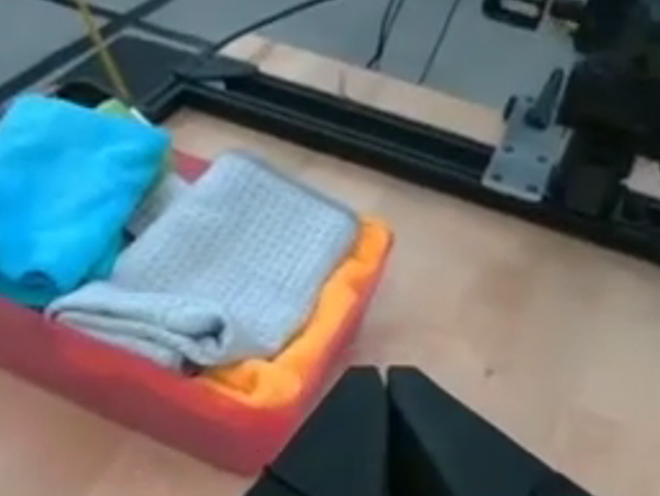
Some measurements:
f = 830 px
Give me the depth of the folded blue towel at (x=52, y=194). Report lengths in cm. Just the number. 49.2
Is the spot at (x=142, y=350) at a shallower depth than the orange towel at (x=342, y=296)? Yes.
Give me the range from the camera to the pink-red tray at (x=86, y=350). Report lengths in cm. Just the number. 44.4
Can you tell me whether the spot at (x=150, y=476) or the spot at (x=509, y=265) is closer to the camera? spot at (x=150, y=476)
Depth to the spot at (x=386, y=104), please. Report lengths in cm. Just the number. 83.1
